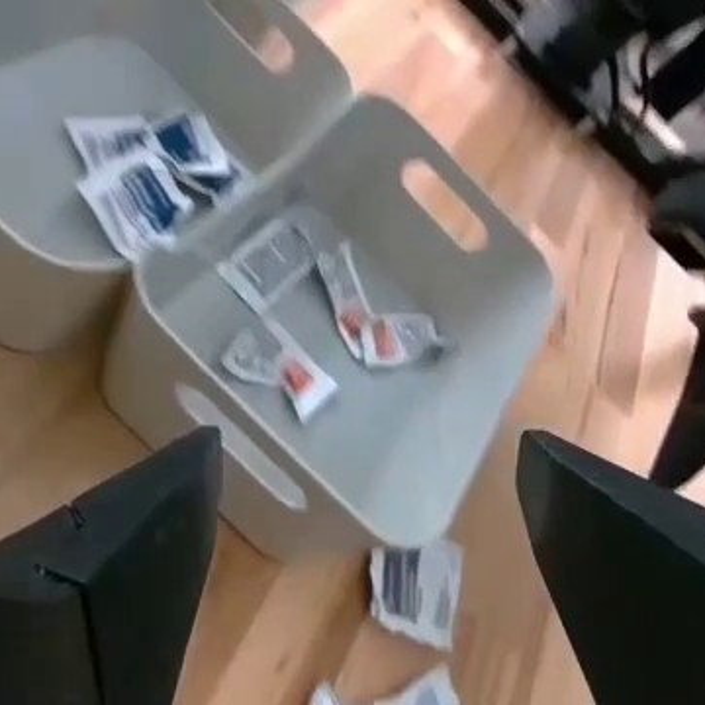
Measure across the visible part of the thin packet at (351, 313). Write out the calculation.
True size ≈ 5.8 cm
Edges: (332, 251), (363, 351)
Size in pixels = √((363 − 332)² + (351 − 251)²) = 105 px
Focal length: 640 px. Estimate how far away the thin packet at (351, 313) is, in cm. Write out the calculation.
Depth = focal length × true size ÷ size in pixels = 640 × 5.8 ÷ 105 = 35.4 cm
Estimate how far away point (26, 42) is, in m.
0.297
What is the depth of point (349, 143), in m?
0.330
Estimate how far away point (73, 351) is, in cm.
26.1
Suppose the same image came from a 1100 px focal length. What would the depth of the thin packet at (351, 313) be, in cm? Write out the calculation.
Depth = focal length × true size ÷ size in pixels = 1100 × 5.8 ÷ 105 = 60.8 cm
